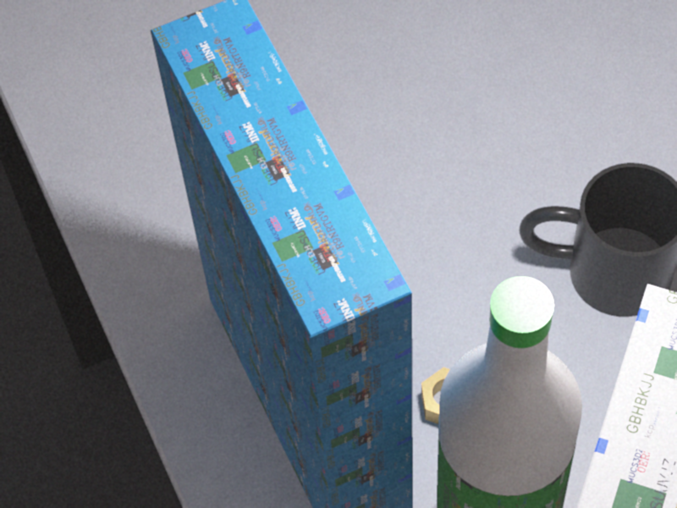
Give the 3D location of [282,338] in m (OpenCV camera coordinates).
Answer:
(-0.029, 0.044, 0.912)

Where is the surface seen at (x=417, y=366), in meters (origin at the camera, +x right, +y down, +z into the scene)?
(0.052, 0.074, 1.148)

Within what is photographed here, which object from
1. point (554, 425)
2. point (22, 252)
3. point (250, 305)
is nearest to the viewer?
point (554, 425)

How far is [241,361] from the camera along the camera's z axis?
1145 mm

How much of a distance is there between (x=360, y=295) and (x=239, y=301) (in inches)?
8.25

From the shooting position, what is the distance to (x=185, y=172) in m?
1.015

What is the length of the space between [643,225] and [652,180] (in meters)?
0.057

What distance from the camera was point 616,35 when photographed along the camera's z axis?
1271 mm

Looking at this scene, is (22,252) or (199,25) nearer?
(199,25)

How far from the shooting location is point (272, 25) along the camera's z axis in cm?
128.8

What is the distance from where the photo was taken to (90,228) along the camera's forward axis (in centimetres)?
120.9

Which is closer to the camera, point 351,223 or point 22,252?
point 351,223

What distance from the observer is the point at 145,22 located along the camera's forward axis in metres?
1.294

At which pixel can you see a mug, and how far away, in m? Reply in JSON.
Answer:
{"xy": [624, 223], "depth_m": 1.182}

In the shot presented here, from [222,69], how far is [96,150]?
0.364 m

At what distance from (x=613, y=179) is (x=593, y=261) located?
57 mm

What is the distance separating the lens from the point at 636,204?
115.8cm

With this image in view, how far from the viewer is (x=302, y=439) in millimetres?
1007
